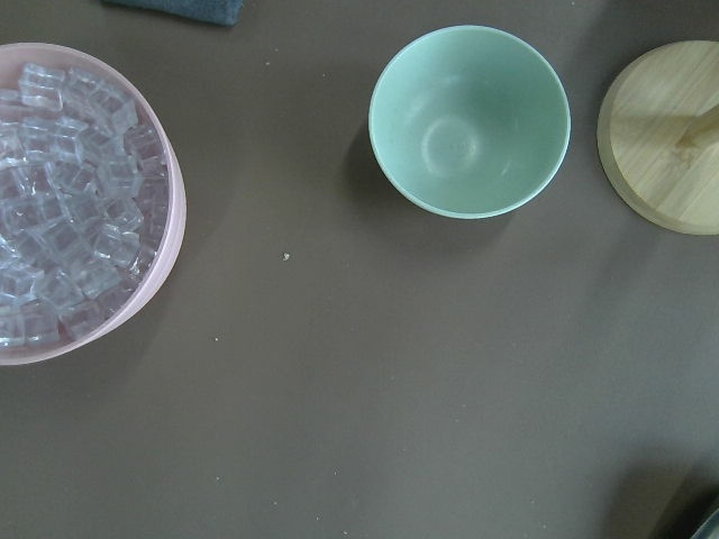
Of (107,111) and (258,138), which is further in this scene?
(258,138)

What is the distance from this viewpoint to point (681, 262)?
0.392m

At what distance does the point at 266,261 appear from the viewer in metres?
0.402

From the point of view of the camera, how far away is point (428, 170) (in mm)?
395

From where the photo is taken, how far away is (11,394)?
39.7 cm

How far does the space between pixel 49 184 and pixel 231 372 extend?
18.5 centimetres

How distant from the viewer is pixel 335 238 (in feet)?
1.320

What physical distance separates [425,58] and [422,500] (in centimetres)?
31.8

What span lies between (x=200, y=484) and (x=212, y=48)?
0.341 m

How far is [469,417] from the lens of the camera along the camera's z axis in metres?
0.385

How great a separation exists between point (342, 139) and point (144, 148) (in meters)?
0.145

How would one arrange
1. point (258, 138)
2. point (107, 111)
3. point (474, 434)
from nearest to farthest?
point (107, 111) → point (474, 434) → point (258, 138)

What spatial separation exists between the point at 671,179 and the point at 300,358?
0.309 meters

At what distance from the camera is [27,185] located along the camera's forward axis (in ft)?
1.191

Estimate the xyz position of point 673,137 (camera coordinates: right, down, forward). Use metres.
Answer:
(0.235, -0.098, 0.390)

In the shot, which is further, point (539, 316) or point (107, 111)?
point (539, 316)

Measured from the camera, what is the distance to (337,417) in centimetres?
38.8

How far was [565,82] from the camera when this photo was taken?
409 mm

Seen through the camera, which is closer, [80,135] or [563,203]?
[80,135]

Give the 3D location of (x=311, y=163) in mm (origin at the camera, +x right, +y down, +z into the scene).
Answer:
(-39, -82, 409)

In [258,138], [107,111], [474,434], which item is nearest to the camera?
[107,111]

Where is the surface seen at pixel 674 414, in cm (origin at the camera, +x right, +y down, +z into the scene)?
(23.0, 10.8, 38.0)

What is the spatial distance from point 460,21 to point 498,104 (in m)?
0.086
